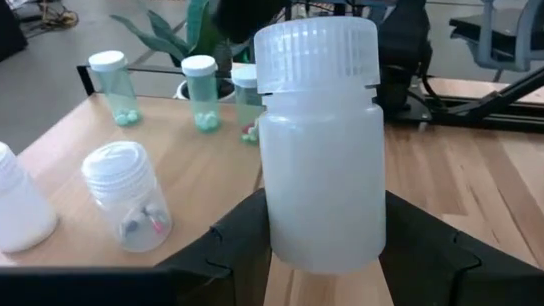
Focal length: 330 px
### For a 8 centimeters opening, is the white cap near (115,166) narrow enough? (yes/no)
Yes

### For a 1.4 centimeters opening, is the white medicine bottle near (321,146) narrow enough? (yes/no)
No

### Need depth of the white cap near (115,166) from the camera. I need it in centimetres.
Around 18.5 centimeters

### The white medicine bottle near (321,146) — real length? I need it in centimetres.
Around 6.6 centimeters

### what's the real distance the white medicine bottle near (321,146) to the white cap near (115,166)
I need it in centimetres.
Around 15.2 centimeters

